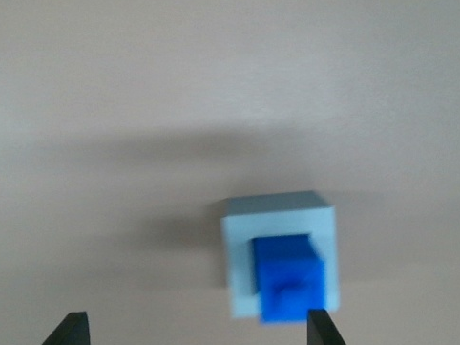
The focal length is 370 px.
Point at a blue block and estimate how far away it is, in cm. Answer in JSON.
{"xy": [289, 267], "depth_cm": 26.0}
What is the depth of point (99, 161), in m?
0.389
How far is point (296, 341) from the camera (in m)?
0.409
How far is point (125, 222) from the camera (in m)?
0.398
